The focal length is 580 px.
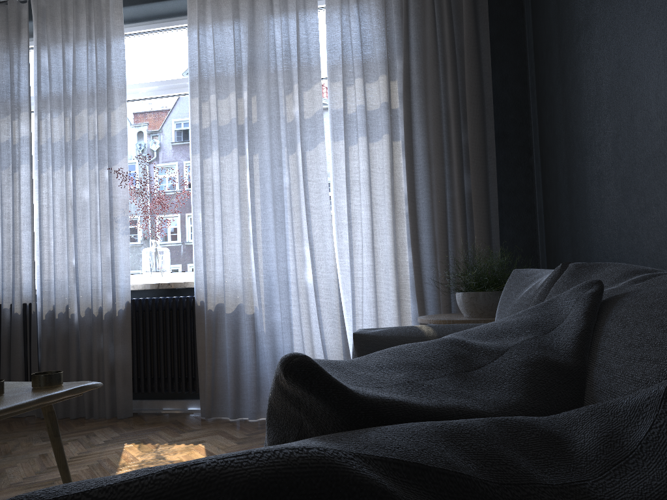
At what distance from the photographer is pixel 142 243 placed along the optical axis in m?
4.06

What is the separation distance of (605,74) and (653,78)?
0.44m

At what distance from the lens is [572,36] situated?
2273mm

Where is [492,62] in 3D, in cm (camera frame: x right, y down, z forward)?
(94, -117, 342)

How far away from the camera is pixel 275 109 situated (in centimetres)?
344

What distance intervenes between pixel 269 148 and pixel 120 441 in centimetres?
184

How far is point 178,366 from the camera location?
3613mm

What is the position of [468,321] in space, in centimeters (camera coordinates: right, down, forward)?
(54, 25, 231)

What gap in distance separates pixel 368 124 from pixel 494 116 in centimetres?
75

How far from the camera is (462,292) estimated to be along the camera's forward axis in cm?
243

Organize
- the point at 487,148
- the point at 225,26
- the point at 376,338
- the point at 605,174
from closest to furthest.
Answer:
the point at 605,174, the point at 376,338, the point at 487,148, the point at 225,26

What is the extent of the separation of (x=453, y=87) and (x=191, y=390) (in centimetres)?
237

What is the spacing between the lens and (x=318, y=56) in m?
3.47

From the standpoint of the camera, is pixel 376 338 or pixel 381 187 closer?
pixel 376 338

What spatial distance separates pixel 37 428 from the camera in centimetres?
342

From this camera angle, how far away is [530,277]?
1720 mm

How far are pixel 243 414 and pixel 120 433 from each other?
27.3 inches

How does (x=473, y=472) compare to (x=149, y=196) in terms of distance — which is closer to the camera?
(x=473, y=472)

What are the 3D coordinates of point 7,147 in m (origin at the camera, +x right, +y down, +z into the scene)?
(-2.19, -0.75, 3.87)

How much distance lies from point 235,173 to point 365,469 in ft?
10.9

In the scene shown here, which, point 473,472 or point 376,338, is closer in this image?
point 473,472

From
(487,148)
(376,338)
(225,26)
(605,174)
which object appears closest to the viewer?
(605,174)

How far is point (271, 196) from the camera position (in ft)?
11.4
